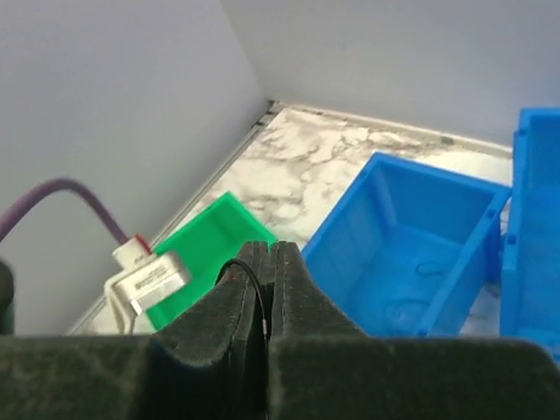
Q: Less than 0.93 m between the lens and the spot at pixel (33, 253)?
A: yes
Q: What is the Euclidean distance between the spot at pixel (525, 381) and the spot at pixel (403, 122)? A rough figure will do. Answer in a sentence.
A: That's roughly 0.71 m.
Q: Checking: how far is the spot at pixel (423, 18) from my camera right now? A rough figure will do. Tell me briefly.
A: Looks like 0.55 m.
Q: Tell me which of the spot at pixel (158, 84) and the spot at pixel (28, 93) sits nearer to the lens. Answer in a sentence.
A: The spot at pixel (28, 93) is in front.
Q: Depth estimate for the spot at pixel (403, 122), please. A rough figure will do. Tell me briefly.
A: Approximately 0.71 m.
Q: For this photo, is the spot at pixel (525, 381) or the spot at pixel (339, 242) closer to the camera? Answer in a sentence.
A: The spot at pixel (525, 381) is closer to the camera.
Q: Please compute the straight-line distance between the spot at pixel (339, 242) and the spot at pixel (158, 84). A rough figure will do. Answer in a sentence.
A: My estimate is 0.39 m.
